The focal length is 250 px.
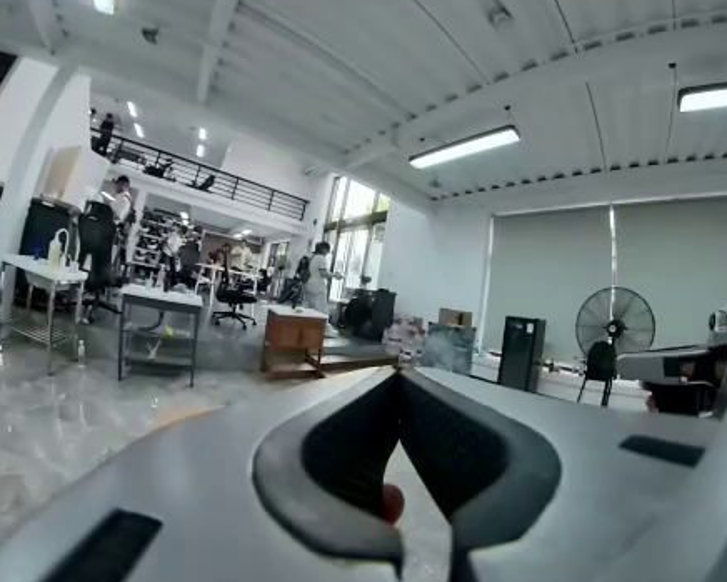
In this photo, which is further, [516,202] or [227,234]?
[227,234]

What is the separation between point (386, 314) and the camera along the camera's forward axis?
175.20 inches

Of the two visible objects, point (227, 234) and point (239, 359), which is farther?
point (227, 234)

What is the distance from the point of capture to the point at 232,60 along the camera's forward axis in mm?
1622

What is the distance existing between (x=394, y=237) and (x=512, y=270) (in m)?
2.565

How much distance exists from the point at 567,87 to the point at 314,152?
282.9 cm

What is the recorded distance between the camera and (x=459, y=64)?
52.79 inches

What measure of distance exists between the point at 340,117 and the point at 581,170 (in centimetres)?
308.3

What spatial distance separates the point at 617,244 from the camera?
7.306ft

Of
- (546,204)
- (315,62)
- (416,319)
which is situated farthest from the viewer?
(416,319)

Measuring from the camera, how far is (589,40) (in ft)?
2.403

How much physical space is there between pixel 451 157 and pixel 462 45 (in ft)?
3.578

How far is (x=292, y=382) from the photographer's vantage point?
2.815 m

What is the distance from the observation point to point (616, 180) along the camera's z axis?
201.9cm

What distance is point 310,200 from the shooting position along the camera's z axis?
6.093 meters

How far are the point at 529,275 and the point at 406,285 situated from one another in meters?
2.271

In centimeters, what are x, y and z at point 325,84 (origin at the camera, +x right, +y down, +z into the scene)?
(-40.6, -187.6, 186.1)

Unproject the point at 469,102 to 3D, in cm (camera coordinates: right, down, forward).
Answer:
(87.3, -158.2, 164.0)

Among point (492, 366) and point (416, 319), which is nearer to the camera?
point (492, 366)

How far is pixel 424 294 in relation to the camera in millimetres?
4447

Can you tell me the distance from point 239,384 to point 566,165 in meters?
4.494

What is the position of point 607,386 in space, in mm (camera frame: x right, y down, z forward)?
(2425, 1107, 1880)

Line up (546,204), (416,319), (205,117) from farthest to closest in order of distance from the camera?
(416,319), (546,204), (205,117)
